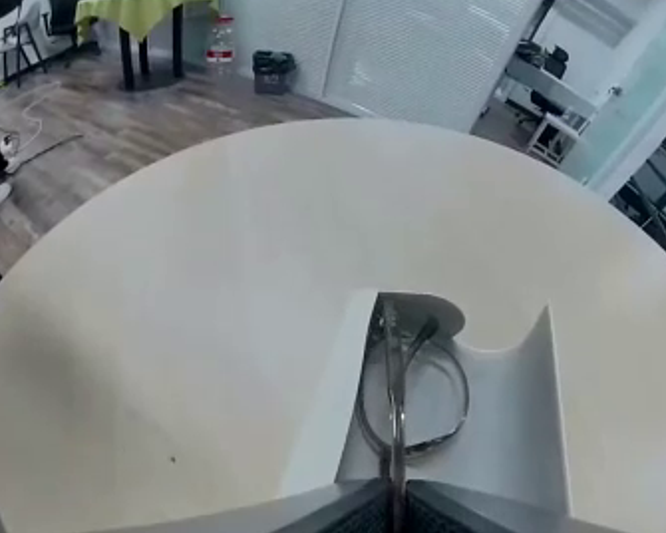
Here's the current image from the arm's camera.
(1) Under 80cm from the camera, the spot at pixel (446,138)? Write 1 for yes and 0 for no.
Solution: 1
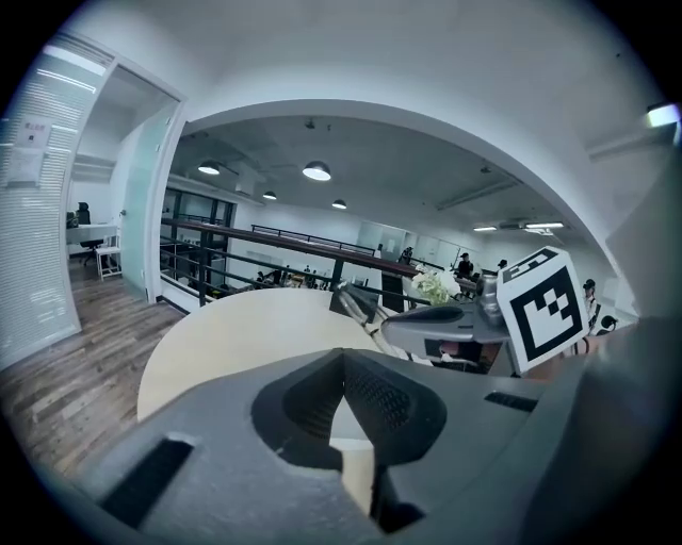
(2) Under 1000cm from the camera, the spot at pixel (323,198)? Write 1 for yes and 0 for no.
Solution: 1
